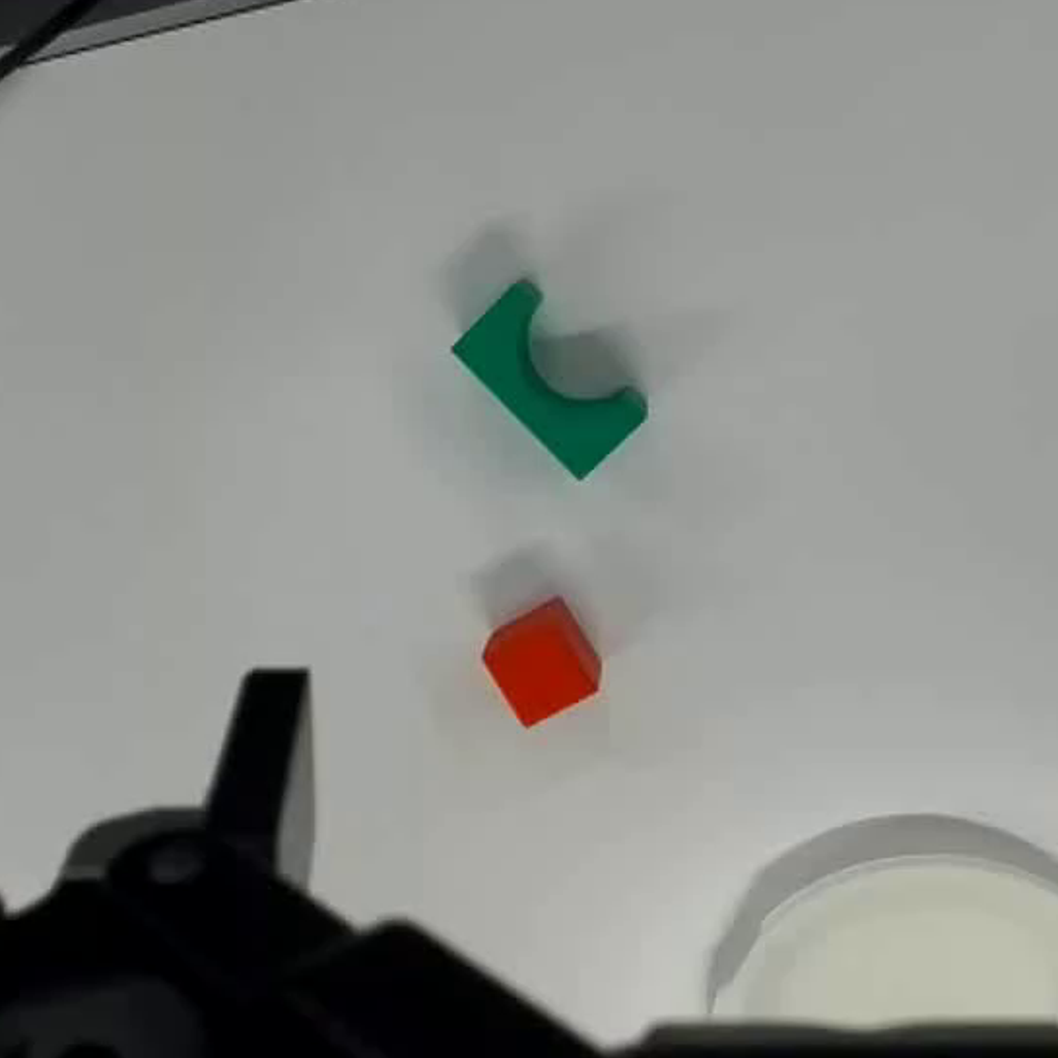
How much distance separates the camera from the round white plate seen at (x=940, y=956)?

Approximately 49.9cm.

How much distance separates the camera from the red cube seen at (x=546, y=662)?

Approximately 47.4cm.

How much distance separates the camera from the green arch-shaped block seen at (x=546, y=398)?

Approximately 45.6cm.

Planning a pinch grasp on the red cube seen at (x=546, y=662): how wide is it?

Approximately 3.5cm.

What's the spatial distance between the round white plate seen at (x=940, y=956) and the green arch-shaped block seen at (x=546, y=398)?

Approximately 24.2cm.

